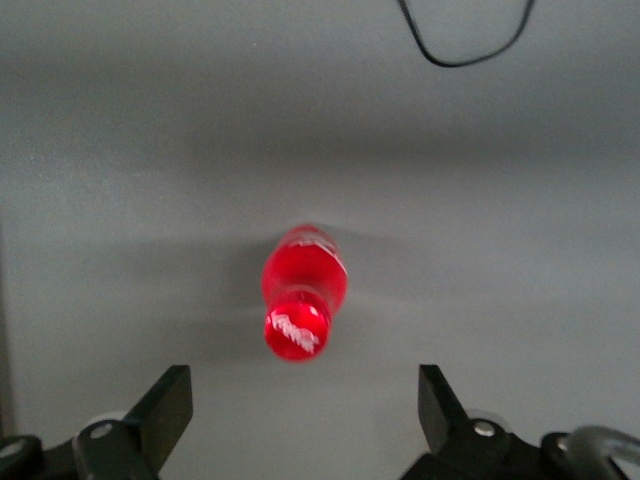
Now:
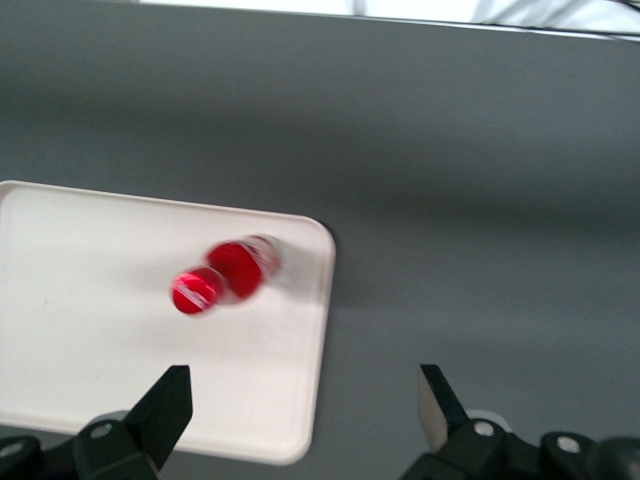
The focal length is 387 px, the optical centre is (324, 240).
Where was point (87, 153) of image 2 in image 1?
out of view
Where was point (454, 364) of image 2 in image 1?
[147, 342]
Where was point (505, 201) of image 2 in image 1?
[173, 136]
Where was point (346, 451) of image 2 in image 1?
hidden
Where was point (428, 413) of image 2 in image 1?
on the gripper
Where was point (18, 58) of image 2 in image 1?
out of view
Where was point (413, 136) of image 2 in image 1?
[40, 64]
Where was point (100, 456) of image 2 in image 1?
on the gripper
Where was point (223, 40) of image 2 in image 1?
out of view
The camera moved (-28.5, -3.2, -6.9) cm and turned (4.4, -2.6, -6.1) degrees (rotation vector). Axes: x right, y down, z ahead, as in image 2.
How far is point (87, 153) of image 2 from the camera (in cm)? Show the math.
In image 1: out of view, so can't triangulate
Depth ≈ 39.9 cm
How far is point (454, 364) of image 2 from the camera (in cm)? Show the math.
In image 1: (147, 342)
Lens distortion: small
Without the rotation = (147, 342) rotated by (-4.4, 2.6, 6.1) degrees = (153, 353)
Parallax in x = 153 - 454 = -301 px
Pixels from centre = 153 - 324 = -171 px
Depth = (focal length * move right - pixels from centre * move ahead) / parallax = (387 * (-28.5) - (-171) * (-6.9)) / (-301) = (-11029.5 - 1179.9) / (-301) = -12209.4 / (-301) = 40.6 cm
